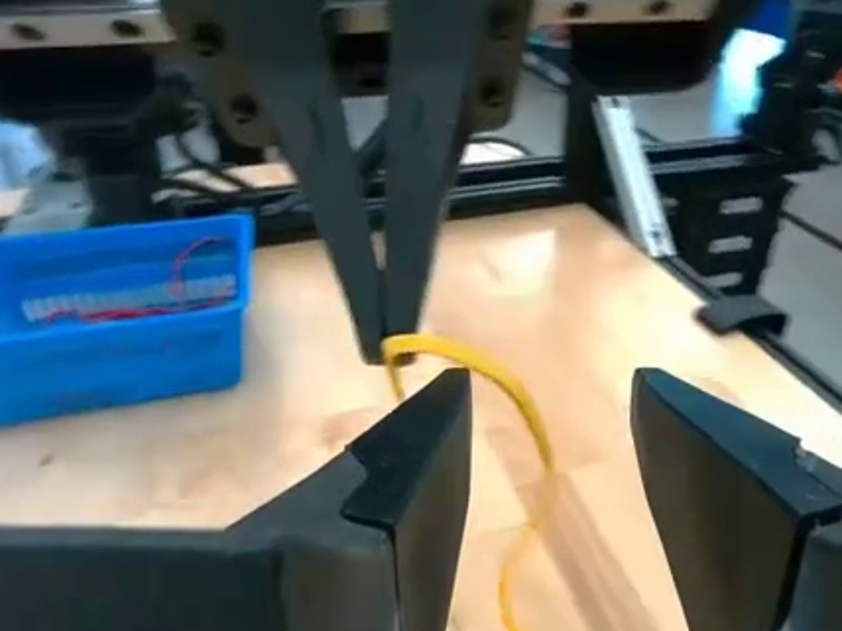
- Estimate how far the blue basket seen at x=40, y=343 sits to the left or right of the gripper tips. (Unit: centimeters)
- Left 22.0 cm.
- how far do the fingers have to go forward to get to the blue basket
(Unit: centimeters)
- Approximately 16.8 cm.
